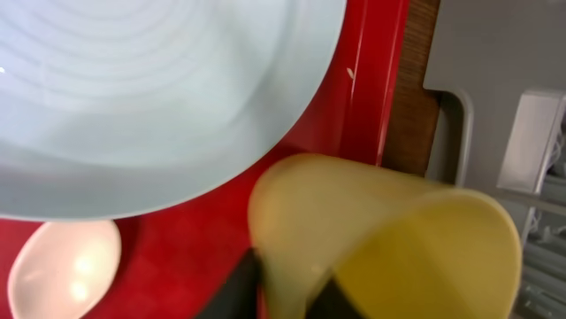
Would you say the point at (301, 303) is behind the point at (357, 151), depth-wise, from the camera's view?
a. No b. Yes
a
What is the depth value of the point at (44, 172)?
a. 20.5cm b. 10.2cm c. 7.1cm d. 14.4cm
b
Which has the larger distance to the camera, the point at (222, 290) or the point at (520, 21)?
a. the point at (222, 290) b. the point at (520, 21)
b
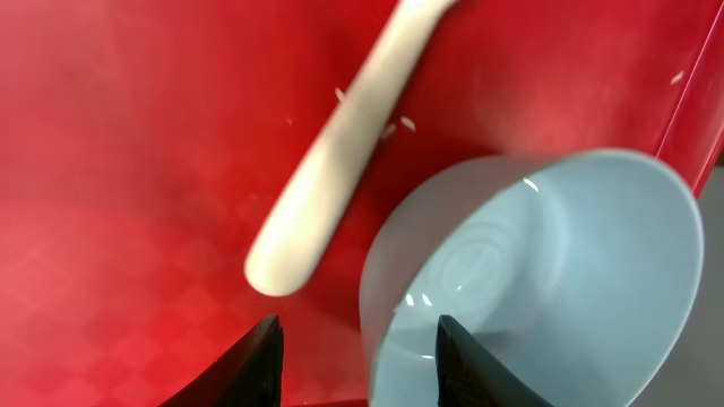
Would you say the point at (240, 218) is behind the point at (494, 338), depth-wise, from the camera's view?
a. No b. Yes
a
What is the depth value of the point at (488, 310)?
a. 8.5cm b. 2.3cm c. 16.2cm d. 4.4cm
c
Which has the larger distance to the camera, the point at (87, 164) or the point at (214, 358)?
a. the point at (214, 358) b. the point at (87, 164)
a
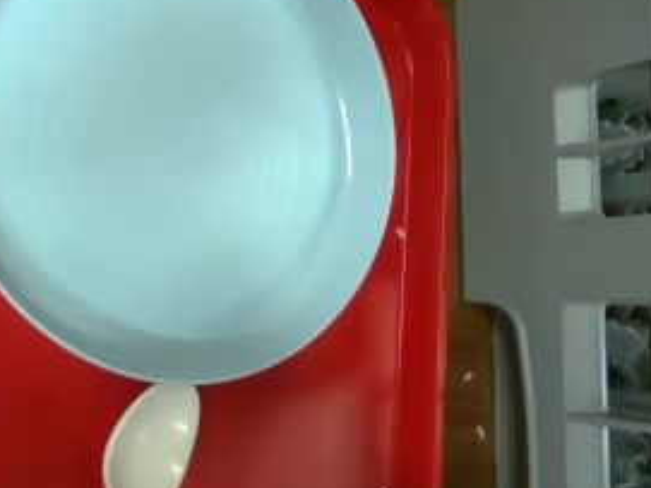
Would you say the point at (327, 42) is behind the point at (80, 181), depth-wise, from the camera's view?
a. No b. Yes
b
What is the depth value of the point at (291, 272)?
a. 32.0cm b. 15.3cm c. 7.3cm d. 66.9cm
a
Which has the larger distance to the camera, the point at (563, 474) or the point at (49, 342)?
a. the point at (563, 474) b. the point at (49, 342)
a
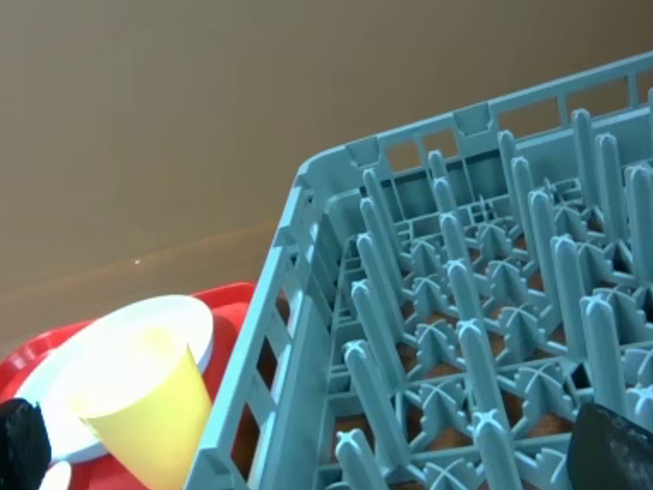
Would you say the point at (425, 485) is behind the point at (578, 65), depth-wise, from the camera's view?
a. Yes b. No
b
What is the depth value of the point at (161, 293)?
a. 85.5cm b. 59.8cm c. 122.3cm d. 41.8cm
b
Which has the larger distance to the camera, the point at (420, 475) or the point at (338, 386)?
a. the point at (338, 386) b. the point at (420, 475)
a
